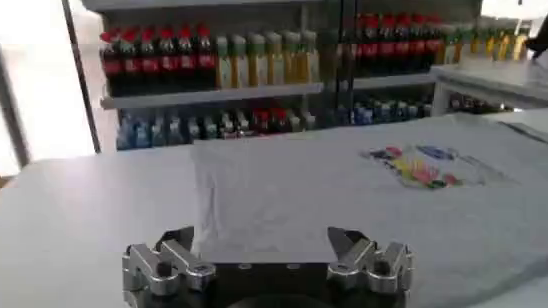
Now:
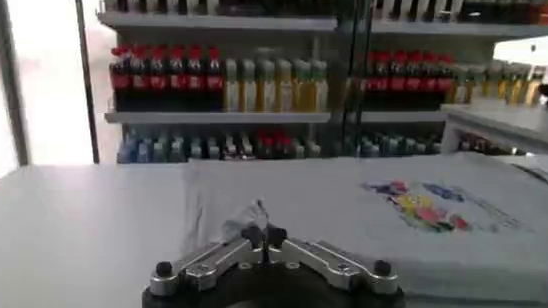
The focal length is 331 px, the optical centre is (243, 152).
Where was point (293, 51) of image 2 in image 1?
[282, 23]
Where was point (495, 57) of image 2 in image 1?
[482, 14]
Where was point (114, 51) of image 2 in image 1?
[103, 36]
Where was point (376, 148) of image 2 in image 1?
[369, 113]
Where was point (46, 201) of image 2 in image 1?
[67, 191]
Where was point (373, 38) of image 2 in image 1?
[361, 4]
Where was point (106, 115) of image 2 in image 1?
[102, 102]
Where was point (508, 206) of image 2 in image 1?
[495, 161]
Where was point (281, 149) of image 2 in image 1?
[277, 122]
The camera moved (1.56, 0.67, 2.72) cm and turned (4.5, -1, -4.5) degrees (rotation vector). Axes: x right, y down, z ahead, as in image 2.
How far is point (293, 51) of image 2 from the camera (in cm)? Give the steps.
Match in image 1: (282, 23)
Lens distortion: small
Without the rotation = (282, 23) rotated by (-4.5, 1, 4.5) degrees = (296, 55)
Parallax in y = 55 - 51 = 4 px, too small to triangulate
Depth ≈ 163.4 cm
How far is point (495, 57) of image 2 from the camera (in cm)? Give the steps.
Match in image 1: (482, 14)
Lens distortion: small
Without the rotation = (482, 14) rotated by (-4.5, 1, 4.5) degrees = (493, 61)
Parallax in y = 61 - 57 = 4 px, too small to triangulate
Depth ≈ 169.6 cm
